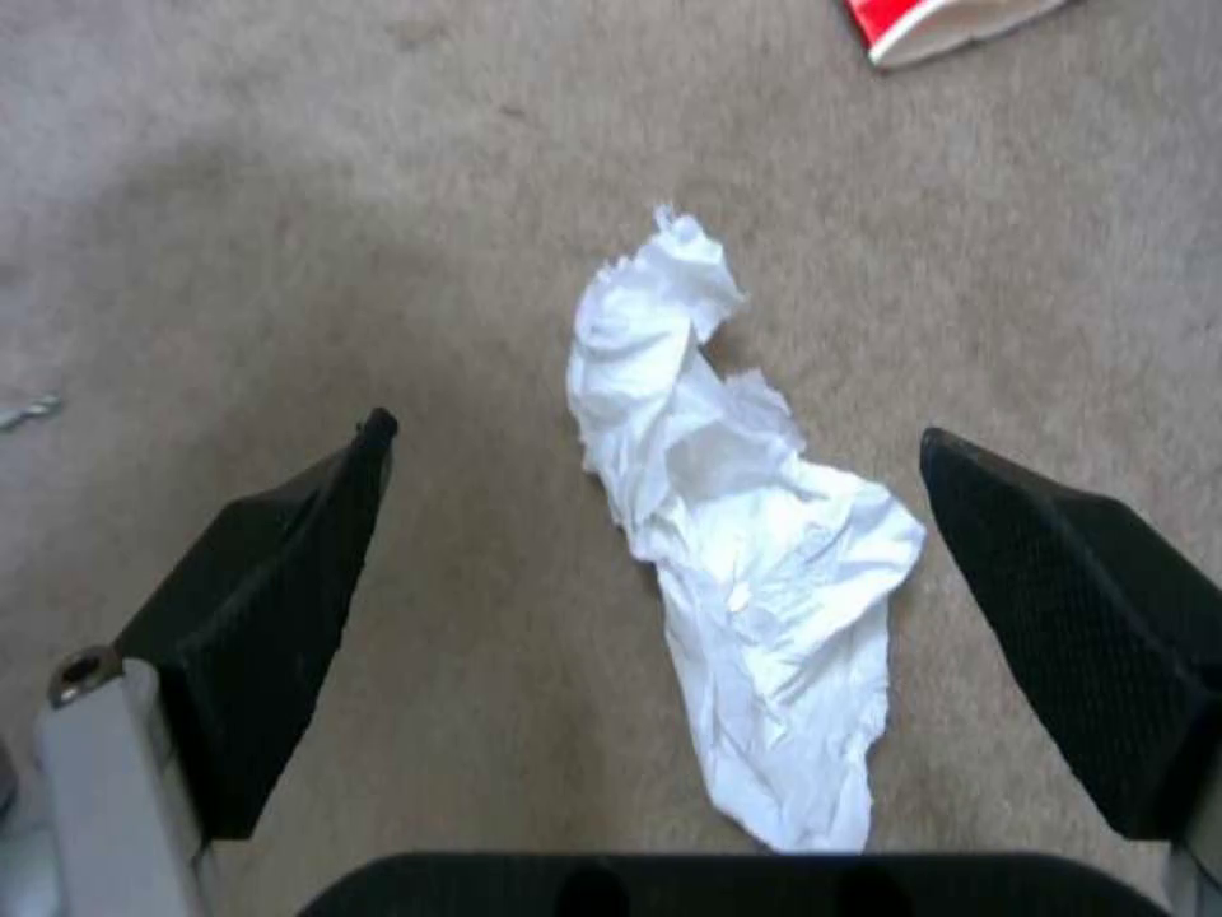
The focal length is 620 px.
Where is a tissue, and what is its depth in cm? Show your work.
Position in the image: (740, 572)
Opposite edges: (656, 568), (880, 483)
Size in the image = √((880 - 656)² + (568 - 483)²) = 240 px
Real size ≈ 7.0 cm
Distance = focal length · real size / size in the image = 620 · 7.0 / 240 = 18.1 cm
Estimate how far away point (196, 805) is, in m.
0.07
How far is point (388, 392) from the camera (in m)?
0.23
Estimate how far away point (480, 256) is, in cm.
25.4
